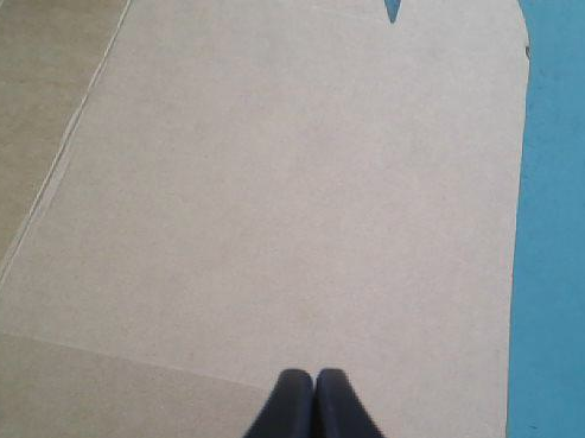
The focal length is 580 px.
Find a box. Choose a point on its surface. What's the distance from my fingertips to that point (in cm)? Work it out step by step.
Where the fingertips would meet: at (312, 411), depth ≈ 12.2 cm
Box: at (285, 178), depth ≈ 36.8 cm
Ahead = object depth − fingertip depth = 36.8 − 12.2 = 24.6 cm
Right of the fingertips ≈ -1.4 cm
Down from the fingertips ≈ -8.1 cm
Distance = √(ahead² + right² + down²) = √(24.6² + (-1.4)² + (-8.1)²) = 25.9 cm
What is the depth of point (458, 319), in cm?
33.1
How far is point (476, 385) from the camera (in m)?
0.316
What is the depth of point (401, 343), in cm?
32.3
